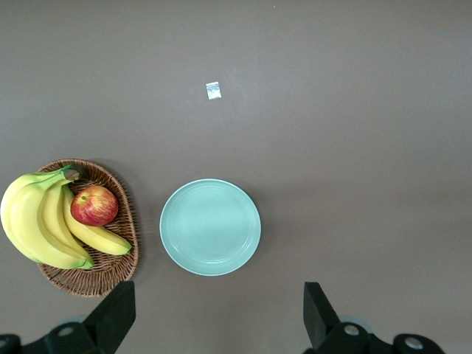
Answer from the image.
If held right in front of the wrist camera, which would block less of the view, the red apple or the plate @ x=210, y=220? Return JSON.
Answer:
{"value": "the red apple"}
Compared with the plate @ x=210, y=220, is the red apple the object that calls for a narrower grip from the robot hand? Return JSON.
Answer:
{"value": "yes"}
